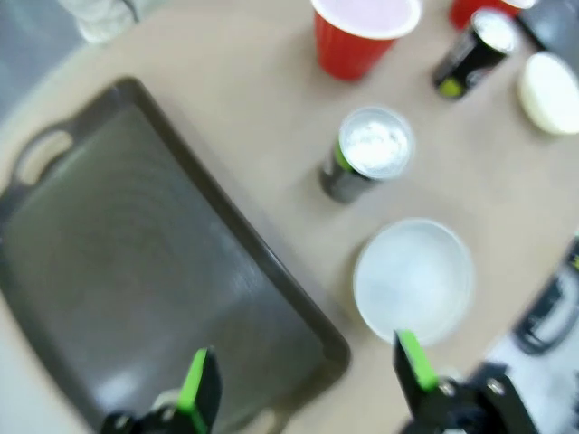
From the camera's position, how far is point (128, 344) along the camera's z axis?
0.292m

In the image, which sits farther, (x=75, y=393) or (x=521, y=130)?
(x=521, y=130)

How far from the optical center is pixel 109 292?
29.6 centimetres

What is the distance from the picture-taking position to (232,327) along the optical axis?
11.84 inches

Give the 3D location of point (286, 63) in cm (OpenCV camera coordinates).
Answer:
(-0.3, -17.5, 33.4)

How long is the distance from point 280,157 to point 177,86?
0.470 feet

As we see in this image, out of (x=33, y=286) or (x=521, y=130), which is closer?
(x=33, y=286)

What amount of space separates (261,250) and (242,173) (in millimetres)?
79

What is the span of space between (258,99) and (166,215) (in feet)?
0.499

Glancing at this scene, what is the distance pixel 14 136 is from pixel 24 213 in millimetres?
114

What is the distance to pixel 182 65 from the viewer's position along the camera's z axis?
330 millimetres

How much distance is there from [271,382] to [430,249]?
0.209m

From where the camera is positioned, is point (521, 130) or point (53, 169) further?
point (521, 130)

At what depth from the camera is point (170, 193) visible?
31.1 centimetres

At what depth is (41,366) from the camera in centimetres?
27.9

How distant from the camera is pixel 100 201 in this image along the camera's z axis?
30.7 centimetres

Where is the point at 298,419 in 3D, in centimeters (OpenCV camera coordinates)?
(1.0, 20.3, 29.5)

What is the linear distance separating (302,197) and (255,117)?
3.79 inches

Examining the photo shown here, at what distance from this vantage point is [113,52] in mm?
331

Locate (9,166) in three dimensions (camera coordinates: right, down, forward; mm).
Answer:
(-358, -71, 306)

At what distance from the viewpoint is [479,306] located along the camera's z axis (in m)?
0.316
